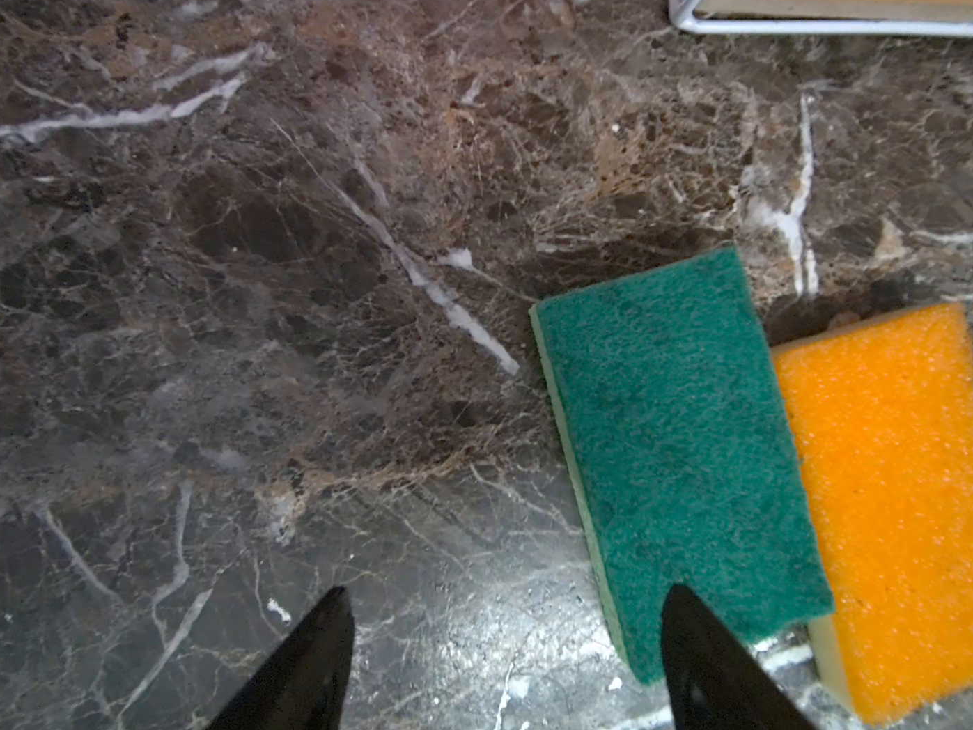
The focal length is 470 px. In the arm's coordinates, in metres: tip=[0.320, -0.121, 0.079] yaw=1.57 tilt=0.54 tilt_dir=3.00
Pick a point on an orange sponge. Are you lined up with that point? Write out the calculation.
Orange sponge: at (937, 623)
Spot straight below the gripper: (481, 514)
Gap right in the picture ≈ 0.148 m
Gap up in the picture ≈ -0.032 m
Picture right, in the arm's axes = (cos(yaw), sin(yaw)) = (cos(1.57), sin(1.57)) = (0.001, 1.000)
Picture up, in the arm's axes = (-sin(yaw), cos(yaw)) = (-1.000, 0.001)
Move = gap right · picture right + gap up · picture up = 0.148 · (0.001, 1.000) + (-0.032) · (-1.000, 0.001) = (0.032, 0.148) m
Target = tip + move = (0.320, -0.121) + (0.032, 0.148) = (0.352, 0.027) m
Distance to move = √(0.032² + 0.148²) = 0.151 m
Lined up (within 0.02 m)? 0.151 ≥ 0.02, so no
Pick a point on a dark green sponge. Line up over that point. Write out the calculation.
Dark green sponge: at (653, 347)
Spot straight below the gripper: (481, 514)
Gap right in the picture ≈ 0.053 m
Gap up in the picture ≈ 0.053 m
Picture right, in the arm's axes = (cos(yaw), sin(yaw)) = (cos(1.57), sin(1.57)) = (0.001, 1.000)
Picture up, in the arm's axes = (-sin(yaw), cos(yaw)) = (-1.000, 0.001)
Move = gap right · picture right + gap up · picture up = 0.053 · (0.001, 1.000) + 0.053 · (-1.000, 0.001) = (-0.053, 0.053) m
Target = tip + move = (0.320, -0.121) + (-0.053, 0.053) = (0.267, -0.068) m
Distance to move = √((-0.053)² + 0.053²) = 0.075 m
Lined up already (within 0.02 m)? 0.075 ≥ 0.02, so no
